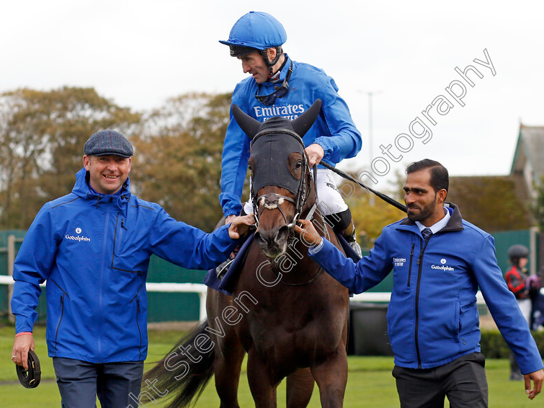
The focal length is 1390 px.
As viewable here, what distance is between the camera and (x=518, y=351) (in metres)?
6.40

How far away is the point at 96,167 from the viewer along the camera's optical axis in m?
6.77

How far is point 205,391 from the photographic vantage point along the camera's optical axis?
1576 centimetres

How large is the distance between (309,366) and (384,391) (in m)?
7.42

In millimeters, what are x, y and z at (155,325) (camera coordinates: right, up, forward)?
(-2022, -2107, 24227)

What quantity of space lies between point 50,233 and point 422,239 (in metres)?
1.78

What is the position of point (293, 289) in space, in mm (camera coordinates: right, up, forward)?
(112, -450, 7368)

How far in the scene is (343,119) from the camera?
26.6 feet

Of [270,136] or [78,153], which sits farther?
[78,153]

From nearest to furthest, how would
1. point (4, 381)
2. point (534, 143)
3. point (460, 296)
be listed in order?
point (460, 296) < point (4, 381) < point (534, 143)

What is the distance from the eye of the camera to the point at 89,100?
59973mm

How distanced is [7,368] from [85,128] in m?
41.5

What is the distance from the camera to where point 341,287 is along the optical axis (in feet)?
25.1

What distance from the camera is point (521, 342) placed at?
20.9 feet

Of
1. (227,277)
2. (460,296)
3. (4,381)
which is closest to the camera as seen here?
(460,296)

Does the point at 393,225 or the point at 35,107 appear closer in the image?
the point at 393,225

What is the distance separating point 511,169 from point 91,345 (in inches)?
2829

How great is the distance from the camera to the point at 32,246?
260 inches

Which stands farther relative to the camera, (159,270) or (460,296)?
(159,270)

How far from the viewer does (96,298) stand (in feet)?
21.4

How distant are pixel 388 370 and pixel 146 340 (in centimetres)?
1194

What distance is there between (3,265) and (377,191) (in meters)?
19.4

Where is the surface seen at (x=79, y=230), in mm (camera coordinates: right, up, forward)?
(-920, -128, 6649)
